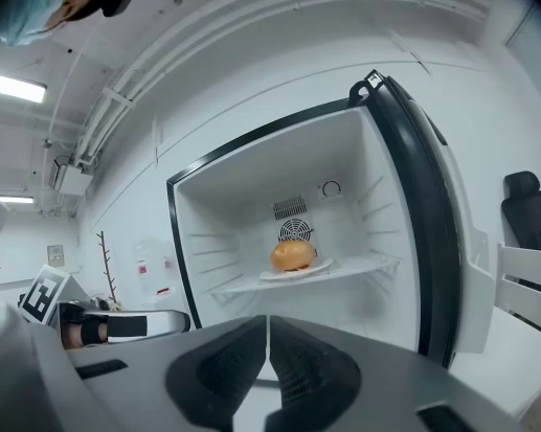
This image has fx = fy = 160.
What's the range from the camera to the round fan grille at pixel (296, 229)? approx. 42 cm
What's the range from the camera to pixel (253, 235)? approx. 46 cm
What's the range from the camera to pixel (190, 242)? approx. 30 cm
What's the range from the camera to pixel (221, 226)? approx. 41 cm
